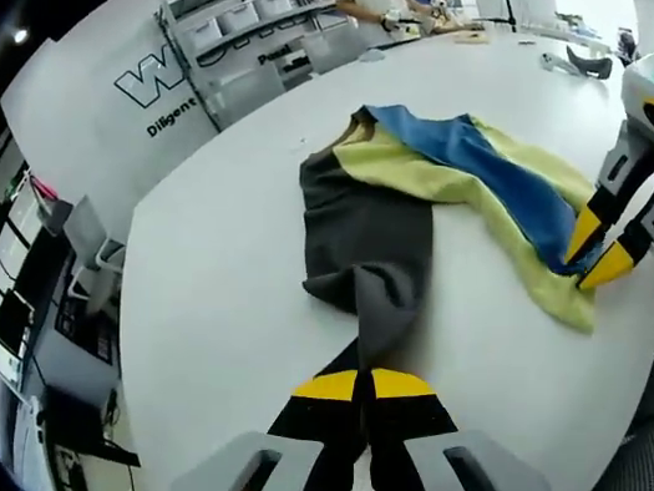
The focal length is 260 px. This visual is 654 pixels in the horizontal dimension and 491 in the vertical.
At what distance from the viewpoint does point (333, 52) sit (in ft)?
6.072

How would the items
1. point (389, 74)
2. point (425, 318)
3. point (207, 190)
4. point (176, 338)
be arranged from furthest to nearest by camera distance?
point (389, 74)
point (207, 190)
point (176, 338)
point (425, 318)

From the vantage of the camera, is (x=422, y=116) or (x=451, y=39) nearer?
(x=422, y=116)

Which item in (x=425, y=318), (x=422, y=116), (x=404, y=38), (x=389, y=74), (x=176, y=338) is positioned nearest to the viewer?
(x=425, y=318)

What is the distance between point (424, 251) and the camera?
21.4 centimetres

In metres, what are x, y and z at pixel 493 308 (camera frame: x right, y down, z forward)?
(0.121, 0.046, 0.161)

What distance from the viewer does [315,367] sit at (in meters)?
0.188

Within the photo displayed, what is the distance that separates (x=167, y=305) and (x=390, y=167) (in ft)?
1.158

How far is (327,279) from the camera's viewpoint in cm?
21.6

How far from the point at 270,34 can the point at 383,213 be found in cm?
290.4

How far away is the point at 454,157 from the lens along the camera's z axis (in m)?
0.264

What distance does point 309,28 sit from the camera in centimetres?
223.0

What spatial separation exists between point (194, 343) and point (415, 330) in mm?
229

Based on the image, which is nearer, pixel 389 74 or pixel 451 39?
pixel 389 74

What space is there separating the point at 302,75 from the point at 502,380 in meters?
2.272

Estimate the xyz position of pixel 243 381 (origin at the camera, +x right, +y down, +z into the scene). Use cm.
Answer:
(-7.6, 11.7, 20.1)

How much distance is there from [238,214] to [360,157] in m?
0.198

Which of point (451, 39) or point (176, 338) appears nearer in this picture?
point (176, 338)

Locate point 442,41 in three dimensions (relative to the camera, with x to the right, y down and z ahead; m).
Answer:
(0.551, -1.048, 0.949)

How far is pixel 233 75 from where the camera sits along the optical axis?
179.7 cm

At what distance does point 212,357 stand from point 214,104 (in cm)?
196.0

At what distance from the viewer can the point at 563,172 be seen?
189mm

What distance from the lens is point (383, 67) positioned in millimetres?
753
